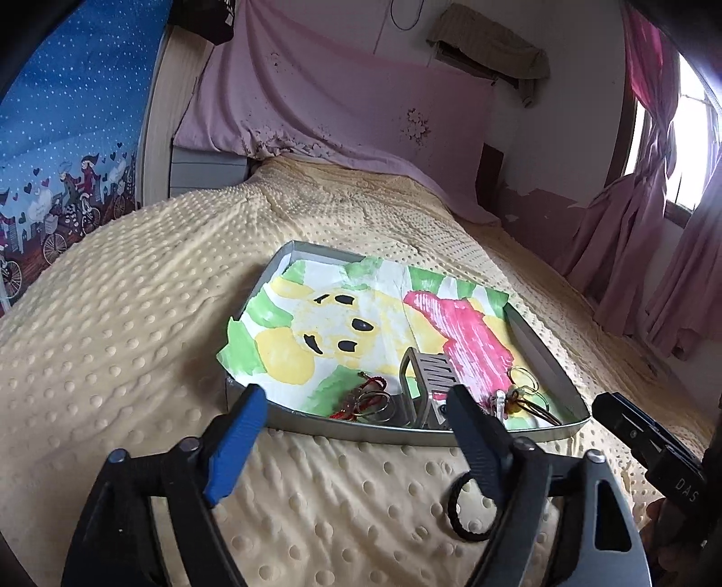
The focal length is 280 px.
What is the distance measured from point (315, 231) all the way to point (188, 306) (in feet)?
0.98

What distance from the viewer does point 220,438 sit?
7.0 cm

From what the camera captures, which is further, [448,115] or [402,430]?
[448,115]

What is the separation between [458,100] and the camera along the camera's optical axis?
4.060ft

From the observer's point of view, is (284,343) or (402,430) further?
(284,343)

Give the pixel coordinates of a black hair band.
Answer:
(469, 510)

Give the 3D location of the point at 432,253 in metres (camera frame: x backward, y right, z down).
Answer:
(-0.565, 0.161, -0.131)

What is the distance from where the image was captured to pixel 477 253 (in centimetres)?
66.7

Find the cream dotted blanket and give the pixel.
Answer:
(136, 316)

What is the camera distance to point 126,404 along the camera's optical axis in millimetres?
126

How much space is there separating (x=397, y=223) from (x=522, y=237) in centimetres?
104.8

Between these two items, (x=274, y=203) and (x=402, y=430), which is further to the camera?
(x=274, y=203)

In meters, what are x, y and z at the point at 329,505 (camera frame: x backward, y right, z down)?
(-0.129, -0.015, 0.106)

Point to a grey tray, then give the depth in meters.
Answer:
(388, 435), 0.158 meters

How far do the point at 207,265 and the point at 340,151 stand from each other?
110.3 cm

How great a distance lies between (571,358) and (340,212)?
633 mm

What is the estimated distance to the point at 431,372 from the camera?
172 mm

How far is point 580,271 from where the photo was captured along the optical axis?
2.717 feet

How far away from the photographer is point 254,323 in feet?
0.68

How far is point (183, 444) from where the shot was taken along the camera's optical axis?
0.06 metres
